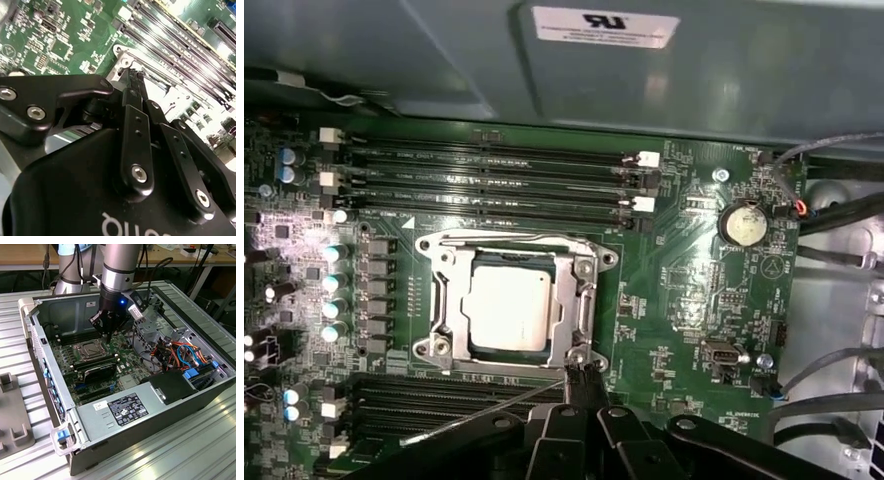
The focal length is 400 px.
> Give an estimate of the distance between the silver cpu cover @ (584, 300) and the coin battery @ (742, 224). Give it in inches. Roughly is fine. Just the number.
3
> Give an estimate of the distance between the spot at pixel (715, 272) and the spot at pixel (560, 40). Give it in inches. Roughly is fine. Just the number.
6
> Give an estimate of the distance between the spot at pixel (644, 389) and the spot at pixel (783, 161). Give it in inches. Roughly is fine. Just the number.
5
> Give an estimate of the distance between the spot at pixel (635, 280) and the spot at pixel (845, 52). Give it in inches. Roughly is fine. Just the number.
5
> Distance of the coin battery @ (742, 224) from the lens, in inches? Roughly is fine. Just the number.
8
